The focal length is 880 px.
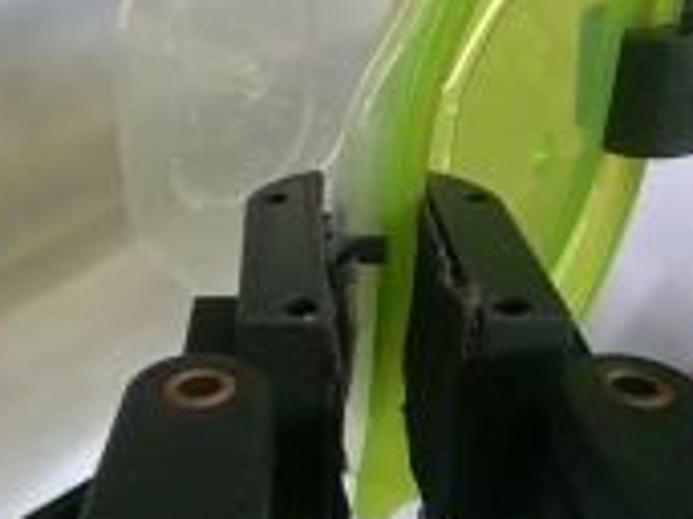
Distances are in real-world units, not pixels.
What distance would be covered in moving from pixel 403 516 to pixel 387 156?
182 mm

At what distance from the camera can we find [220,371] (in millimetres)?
73

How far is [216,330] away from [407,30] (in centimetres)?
4.0

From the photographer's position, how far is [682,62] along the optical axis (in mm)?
157

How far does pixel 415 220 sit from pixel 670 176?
0.360 m

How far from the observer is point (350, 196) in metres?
0.100

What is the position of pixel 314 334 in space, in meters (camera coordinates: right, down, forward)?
(-0.003, 0.006, 0.076)

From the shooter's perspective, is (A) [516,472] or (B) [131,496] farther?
(A) [516,472]

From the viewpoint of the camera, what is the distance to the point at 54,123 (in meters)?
0.225

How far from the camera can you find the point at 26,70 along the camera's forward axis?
0.224 metres

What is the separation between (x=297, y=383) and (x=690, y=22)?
0.123 metres

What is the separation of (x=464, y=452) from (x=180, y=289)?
0.542 feet

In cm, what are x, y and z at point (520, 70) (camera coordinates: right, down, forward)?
(3.0, -3.3, 15.5)

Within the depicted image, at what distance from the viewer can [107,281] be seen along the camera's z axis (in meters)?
0.222

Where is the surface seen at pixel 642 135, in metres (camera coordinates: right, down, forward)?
(0.054, -0.023, 0.166)

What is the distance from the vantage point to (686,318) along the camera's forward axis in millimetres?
397

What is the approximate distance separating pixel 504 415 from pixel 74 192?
0.170 meters

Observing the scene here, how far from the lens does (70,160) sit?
0.225 metres

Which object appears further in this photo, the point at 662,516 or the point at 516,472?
the point at 516,472

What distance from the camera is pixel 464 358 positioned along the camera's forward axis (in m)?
0.078
